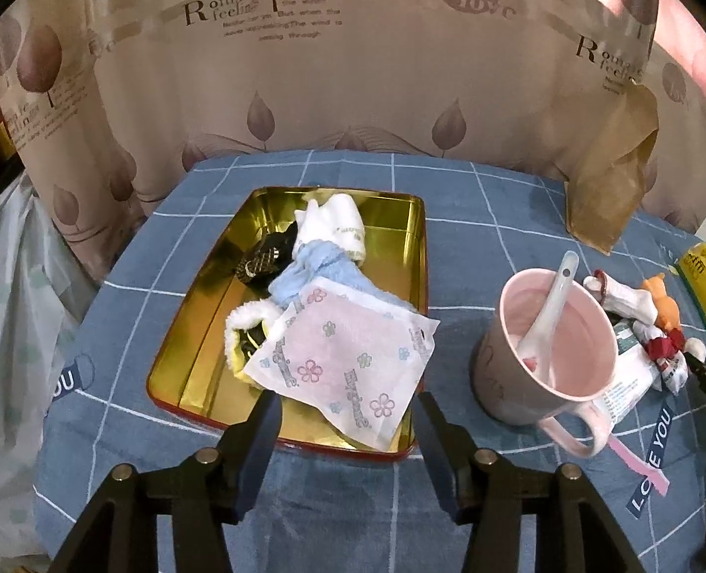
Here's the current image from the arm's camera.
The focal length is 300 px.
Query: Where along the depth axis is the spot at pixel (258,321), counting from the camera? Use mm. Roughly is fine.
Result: Around 193 mm.
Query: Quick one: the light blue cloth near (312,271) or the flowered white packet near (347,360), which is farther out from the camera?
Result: The light blue cloth.
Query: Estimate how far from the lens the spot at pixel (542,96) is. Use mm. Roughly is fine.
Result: Around 325 mm.
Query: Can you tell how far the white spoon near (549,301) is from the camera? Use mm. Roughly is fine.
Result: Around 181 mm.
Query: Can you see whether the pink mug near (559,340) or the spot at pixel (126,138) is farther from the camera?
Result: The spot at pixel (126,138).
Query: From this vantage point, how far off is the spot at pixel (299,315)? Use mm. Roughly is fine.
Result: Around 190 mm.
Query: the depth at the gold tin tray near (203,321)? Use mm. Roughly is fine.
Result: Around 233 mm.
